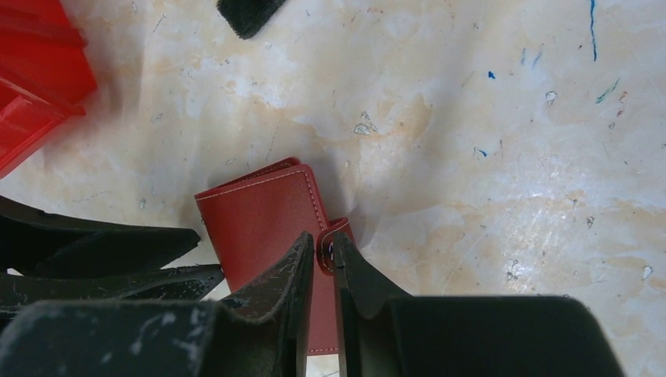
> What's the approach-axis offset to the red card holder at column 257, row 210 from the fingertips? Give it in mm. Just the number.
30
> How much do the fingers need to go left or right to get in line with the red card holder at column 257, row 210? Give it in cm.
3.7 to the left
